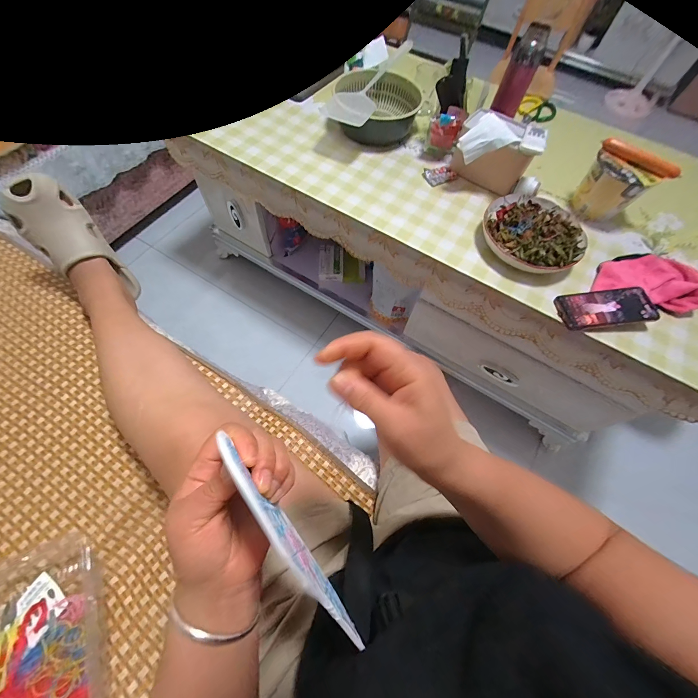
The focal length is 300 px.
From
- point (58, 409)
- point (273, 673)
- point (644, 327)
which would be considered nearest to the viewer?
point (273, 673)

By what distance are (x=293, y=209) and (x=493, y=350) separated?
62.2 cm

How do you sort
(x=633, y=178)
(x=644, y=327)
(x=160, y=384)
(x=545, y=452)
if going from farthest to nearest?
(x=545, y=452)
(x=633, y=178)
(x=644, y=327)
(x=160, y=384)

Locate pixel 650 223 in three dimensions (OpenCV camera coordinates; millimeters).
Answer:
(758, -316, 758)

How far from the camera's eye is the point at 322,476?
1.670ft

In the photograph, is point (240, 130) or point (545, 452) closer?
point (240, 130)

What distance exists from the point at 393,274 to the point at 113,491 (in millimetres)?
674

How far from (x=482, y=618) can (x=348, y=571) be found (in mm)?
151

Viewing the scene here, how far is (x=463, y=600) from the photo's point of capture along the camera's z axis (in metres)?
0.26

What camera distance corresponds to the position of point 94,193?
1.04 m

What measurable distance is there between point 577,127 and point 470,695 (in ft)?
3.64

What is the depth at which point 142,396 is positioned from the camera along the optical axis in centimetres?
43.3

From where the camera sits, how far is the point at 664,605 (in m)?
0.20

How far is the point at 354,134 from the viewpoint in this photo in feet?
2.62

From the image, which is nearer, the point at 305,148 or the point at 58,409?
the point at 58,409

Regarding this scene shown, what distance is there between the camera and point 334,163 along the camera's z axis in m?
0.74

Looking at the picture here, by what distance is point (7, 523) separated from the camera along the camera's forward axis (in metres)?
0.43

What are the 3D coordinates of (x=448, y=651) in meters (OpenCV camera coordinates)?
(0.074, 0.225, 0.224)

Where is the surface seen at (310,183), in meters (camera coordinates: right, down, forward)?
(-0.089, -0.389, 0.705)

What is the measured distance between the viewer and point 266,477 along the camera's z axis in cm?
22.0

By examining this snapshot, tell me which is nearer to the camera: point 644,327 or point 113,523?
point 113,523

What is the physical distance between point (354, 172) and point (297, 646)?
0.86 metres

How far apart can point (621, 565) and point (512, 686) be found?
0.412ft
